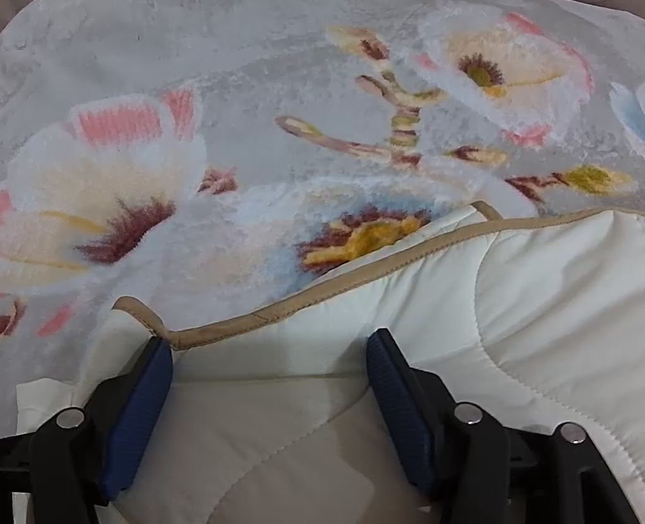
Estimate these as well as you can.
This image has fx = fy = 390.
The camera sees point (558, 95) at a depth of 23.9cm.
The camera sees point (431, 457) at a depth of 7.2cm.
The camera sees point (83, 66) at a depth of 24.3cm.
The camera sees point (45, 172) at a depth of 19.6cm.
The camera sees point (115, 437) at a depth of 6.8cm.
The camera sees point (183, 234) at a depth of 17.6cm.
